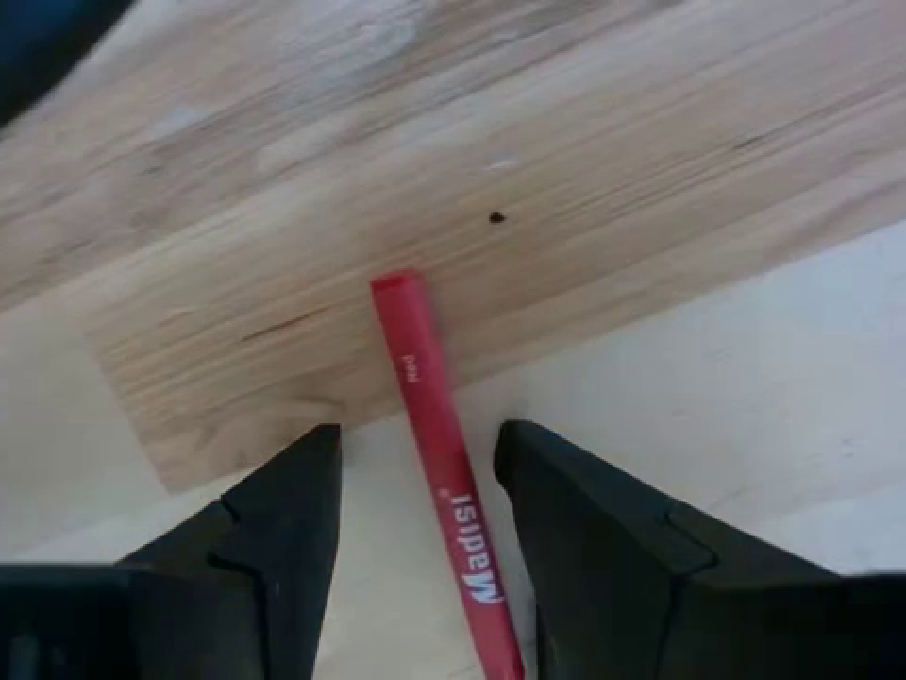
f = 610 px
1. From where the fingers are now, what move reaches the red pencil at (418, 376)? Give all three directions. Use a full sentence.
The move that takes the tool tip to the red pencil at (418, 376), in its own frame, is 0 centimeters to the left, 2 centimeters up and 1 centimeter back.
